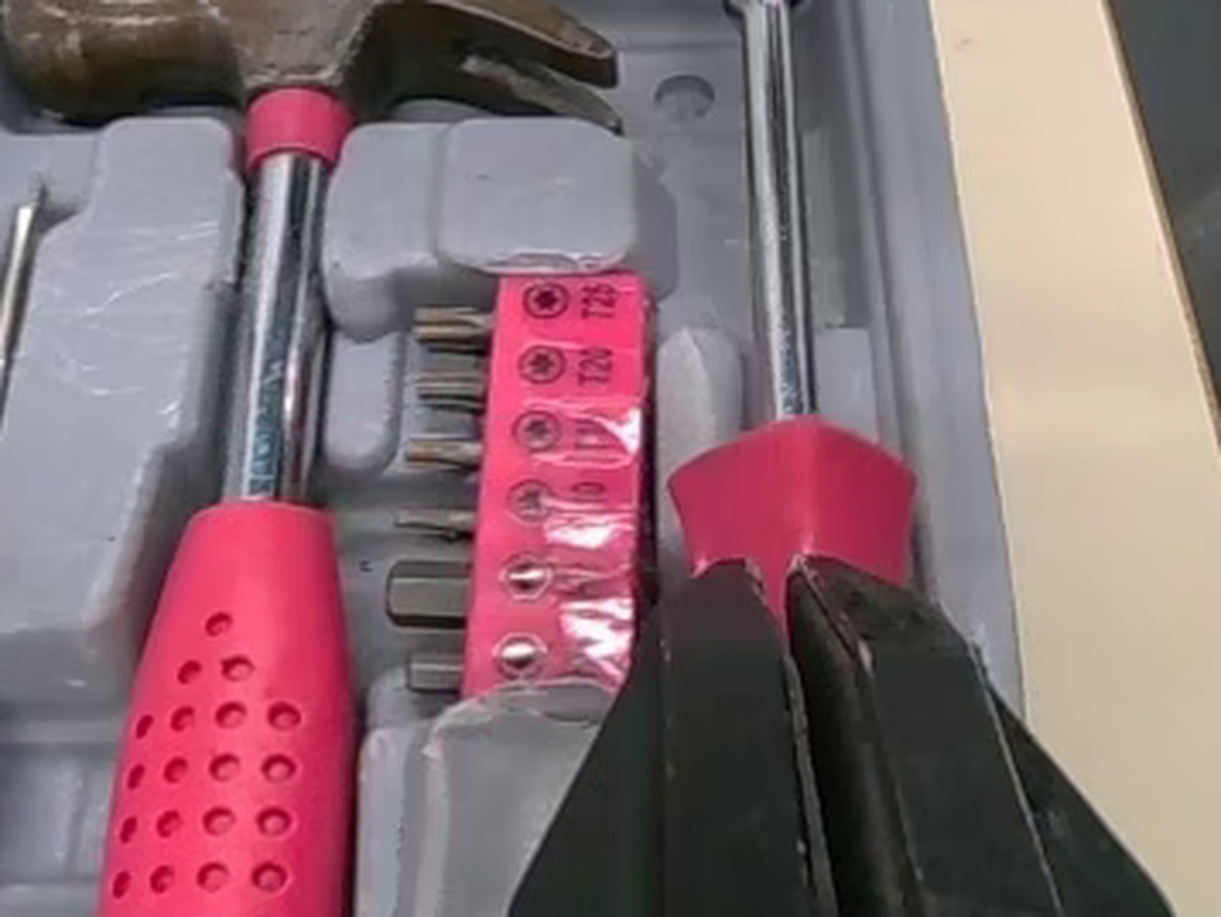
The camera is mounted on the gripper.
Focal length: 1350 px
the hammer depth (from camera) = 12.2 cm
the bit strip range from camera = 13.2 cm
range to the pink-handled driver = 14.0 cm
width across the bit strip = 1.7 cm
